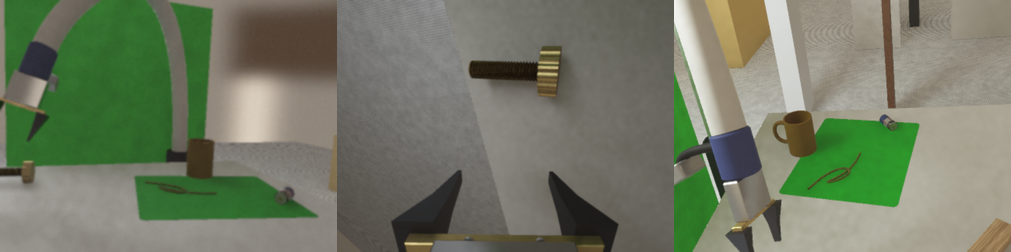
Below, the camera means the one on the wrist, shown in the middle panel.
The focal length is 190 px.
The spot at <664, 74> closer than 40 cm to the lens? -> yes
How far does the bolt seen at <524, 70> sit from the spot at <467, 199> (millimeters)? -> 1699 mm
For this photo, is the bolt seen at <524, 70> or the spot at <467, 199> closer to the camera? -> the bolt seen at <524, 70>
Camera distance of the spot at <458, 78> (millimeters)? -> 1055 mm
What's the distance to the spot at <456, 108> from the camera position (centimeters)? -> 117.3 cm
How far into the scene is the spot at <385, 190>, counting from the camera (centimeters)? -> 210.6 cm
